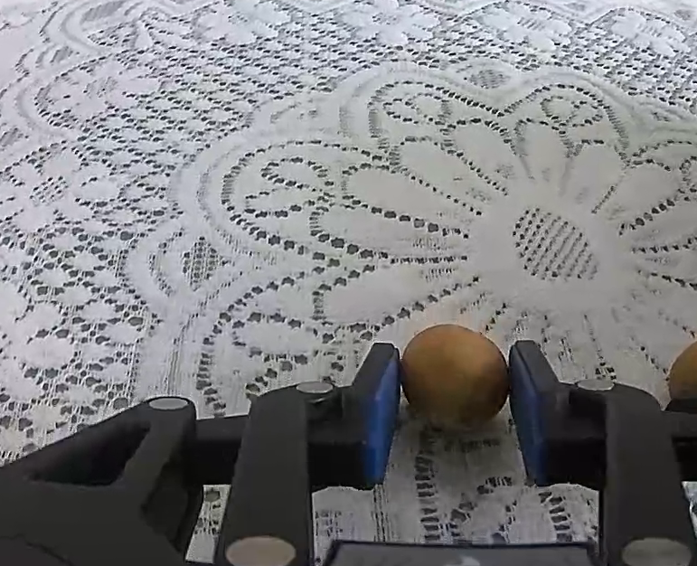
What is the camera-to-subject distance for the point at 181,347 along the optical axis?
18.6 cm

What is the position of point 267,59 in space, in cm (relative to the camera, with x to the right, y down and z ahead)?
(-3.9, -10.1, 29.7)

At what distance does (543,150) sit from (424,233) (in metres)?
0.07

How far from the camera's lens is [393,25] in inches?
12.74

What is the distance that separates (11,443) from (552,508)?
0.14 meters

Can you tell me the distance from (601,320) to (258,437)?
0.436 feet

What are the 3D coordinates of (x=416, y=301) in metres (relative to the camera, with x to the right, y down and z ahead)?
(0.020, 0.005, 0.199)

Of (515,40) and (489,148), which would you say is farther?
(515,40)

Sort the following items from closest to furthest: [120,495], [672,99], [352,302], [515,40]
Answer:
1. [120,495]
2. [352,302]
3. [672,99]
4. [515,40]

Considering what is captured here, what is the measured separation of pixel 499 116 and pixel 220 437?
20.6 centimetres

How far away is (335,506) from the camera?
0.15 m

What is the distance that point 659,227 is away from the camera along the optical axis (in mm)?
221

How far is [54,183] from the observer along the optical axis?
233 mm

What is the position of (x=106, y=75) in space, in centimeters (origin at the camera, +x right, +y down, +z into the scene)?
(-11.4, -9.0, 28.6)

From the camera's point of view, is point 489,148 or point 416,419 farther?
point 489,148

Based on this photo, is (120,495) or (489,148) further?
(489,148)

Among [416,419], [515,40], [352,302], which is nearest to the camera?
[416,419]

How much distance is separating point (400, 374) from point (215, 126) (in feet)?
0.50

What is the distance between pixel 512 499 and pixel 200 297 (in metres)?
0.10

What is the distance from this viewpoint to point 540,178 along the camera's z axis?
0.24 m

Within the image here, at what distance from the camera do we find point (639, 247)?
0.21 meters

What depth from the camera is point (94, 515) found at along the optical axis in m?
0.07

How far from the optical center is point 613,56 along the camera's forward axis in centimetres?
31.4
